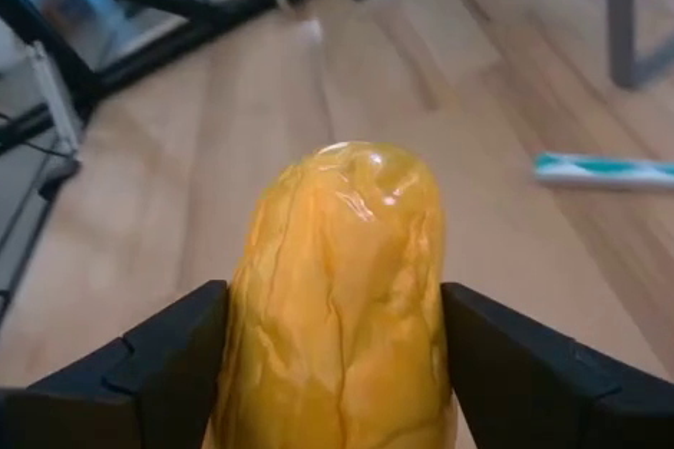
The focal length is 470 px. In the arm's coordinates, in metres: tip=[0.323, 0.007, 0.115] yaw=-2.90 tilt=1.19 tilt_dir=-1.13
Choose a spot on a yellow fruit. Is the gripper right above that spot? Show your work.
Yellow fruit: pixel (334, 403)
Where the gripper would land: (341, 298)
Error right in the picture ≈ -0.001 m
Error up in the picture ≈ -0.029 m
Picture right, in the arm's axes = (cos(yaw), sin(yaw)) = (cos(-2.90), sin(-2.90)) = (-0.971, -0.239)
Picture up, in the arm's axes = (-sin(yaw), cos(yaw)) = (0.239, -0.971)
Move = error right × picture right + error up × picture up = -0.001 × (-0.971, -0.239) + (-0.029) × (0.239, -0.971) = (-0.006, 0.028) m
Target = tip + move = (0.323, 0.007) + (-0.006, 0.028) = (0.317, 0.035) m
Length of the move = √((-0.006)² + 0.028²) = 0.029 m
Lined up (within 0.02 m)? 0.029 ≥ 0.02, so no
